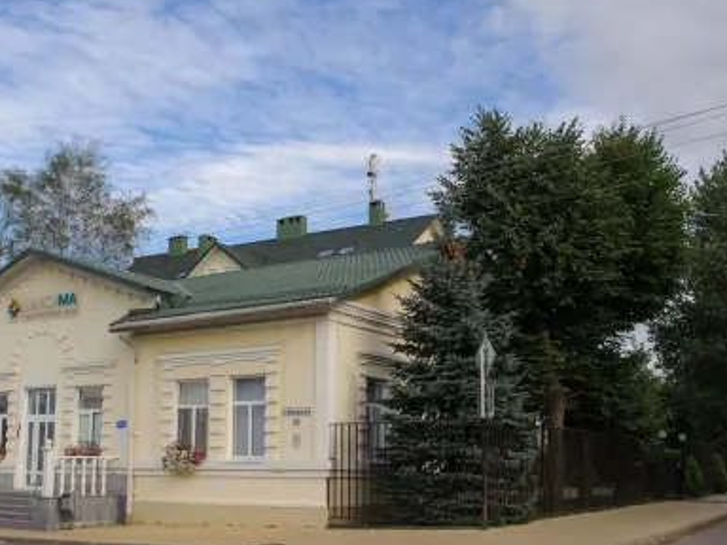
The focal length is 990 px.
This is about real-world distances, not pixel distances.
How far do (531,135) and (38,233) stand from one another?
1107 inches

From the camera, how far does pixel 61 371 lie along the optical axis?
993 inches

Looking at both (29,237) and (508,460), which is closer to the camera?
(508,460)

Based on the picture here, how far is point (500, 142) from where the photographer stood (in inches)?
953

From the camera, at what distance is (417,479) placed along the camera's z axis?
19591 mm

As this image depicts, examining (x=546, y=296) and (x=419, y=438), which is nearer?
(x=419, y=438)

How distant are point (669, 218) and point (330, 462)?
36.1 feet

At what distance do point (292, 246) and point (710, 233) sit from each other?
779 inches

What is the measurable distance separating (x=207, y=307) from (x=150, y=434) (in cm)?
341

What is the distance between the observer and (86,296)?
25.1 meters

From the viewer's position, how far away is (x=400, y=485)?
65.3 ft

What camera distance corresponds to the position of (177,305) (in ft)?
77.9

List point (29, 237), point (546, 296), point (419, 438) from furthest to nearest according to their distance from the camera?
point (29, 237)
point (546, 296)
point (419, 438)

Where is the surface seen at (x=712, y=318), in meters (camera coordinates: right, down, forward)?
(15.93, 2.13, 45.50)

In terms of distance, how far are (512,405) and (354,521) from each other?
13.4 feet

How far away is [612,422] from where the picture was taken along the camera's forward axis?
3014 cm

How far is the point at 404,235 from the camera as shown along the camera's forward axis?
1717 inches

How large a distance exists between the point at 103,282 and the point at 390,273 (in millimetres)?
7398

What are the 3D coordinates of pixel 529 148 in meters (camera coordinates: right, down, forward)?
(4.00, -3.00, 24.08)

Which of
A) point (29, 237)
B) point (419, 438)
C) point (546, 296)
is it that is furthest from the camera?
point (29, 237)

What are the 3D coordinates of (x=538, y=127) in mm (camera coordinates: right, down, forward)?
(4318, -3572, 24603)

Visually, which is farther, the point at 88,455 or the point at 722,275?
the point at 722,275

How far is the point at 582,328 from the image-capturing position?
82.2 ft
